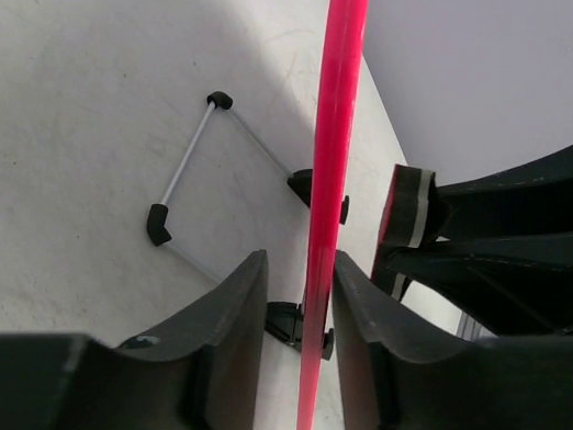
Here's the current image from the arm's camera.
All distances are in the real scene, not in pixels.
Quick check: how far is point column 250, row 115 from point column 531, row 185? Round it. Tell me briefly.

About 10 in, straight-line.

Can you measure point column 415, row 134 to point column 396, row 273? Round it. Tell me briefly.

27 in or so.

Give me the range from the camera to point column 396, row 273. Round it. Answer in a sentence.

It's roughly 8 in from the lens.

Of point column 415, row 134 and point column 531, row 185, which one is farther from the camera? Answer in a sentence.

Point column 415, row 134 is the farther one.

Looking at this photo, is point column 250, row 115 or point column 49, row 195 farther from where the picture was taken? Answer in a sentence.

Point column 250, row 115 is further.

At what distance from the camera does point column 12, row 124 appear? Round it. Tell me briefly.

About 8 in from the camera.

Check: point column 105, row 250 nearer than 5 in to camera?

No.

